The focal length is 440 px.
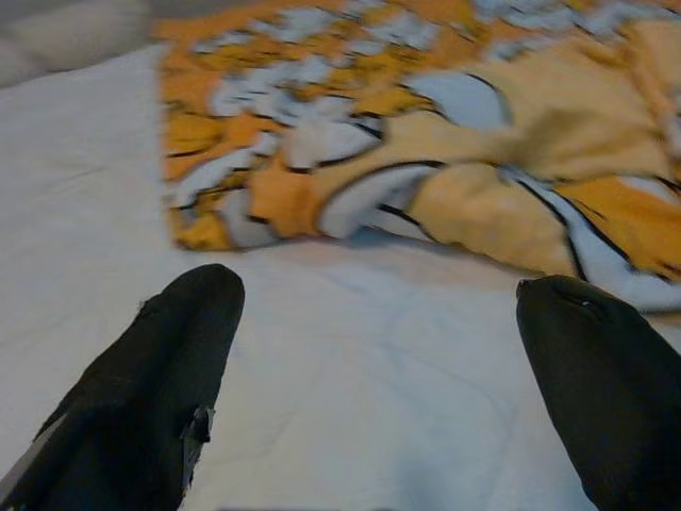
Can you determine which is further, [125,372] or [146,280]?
[146,280]

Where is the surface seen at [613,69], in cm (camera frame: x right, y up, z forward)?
(27.6, 19.0, 44.1)

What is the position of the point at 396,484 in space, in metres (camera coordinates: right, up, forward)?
(0.028, -0.126, 0.237)

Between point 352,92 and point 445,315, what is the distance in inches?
14.46

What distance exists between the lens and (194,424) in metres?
0.074

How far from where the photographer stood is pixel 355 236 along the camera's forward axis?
376 millimetres

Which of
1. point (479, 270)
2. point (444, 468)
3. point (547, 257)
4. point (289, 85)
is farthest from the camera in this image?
point (289, 85)

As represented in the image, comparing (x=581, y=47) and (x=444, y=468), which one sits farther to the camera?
(x=581, y=47)

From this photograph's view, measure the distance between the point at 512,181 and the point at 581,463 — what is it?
10.49 inches

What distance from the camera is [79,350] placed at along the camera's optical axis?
342 mm

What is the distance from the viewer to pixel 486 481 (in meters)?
0.231

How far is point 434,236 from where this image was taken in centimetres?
33.0

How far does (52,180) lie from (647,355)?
667 millimetres

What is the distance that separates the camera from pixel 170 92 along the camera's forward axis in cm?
70.3

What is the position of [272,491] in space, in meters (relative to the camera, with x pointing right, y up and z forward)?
(-0.040, -0.133, 0.243)

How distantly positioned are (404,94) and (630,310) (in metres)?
0.328

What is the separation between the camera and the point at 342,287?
0.341 metres

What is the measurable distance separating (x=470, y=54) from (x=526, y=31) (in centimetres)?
11.3

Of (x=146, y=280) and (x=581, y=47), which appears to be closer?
(x=146, y=280)

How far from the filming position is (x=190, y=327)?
0.073 m

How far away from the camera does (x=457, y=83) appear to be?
1.344 feet

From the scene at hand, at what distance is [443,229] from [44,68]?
998 millimetres

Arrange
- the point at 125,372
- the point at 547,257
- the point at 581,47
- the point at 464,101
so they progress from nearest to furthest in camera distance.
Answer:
the point at 125,372
the point at 547,257
the point at 464,101
the point at 581,47
